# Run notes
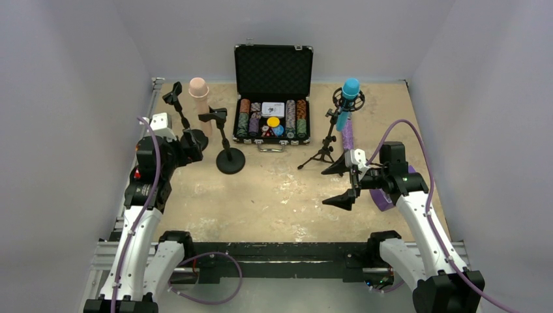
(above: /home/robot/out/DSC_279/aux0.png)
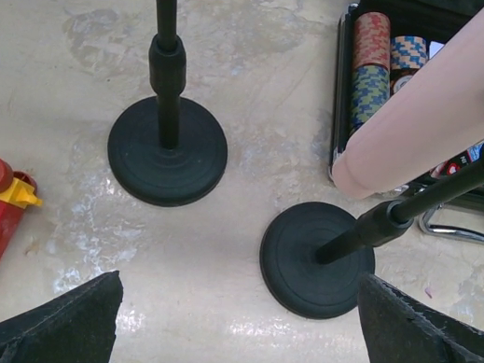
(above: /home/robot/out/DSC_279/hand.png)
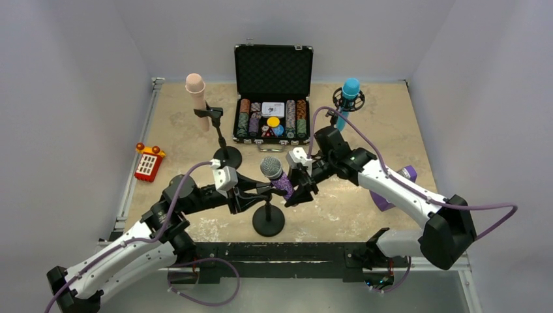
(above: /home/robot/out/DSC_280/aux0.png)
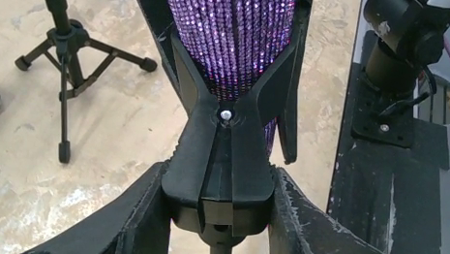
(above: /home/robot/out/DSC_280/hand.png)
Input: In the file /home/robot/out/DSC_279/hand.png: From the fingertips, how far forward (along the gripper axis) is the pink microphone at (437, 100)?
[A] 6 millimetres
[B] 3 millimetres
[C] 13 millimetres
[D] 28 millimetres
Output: D
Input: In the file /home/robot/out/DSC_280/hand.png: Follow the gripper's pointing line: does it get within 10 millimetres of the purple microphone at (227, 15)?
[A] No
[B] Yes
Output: A
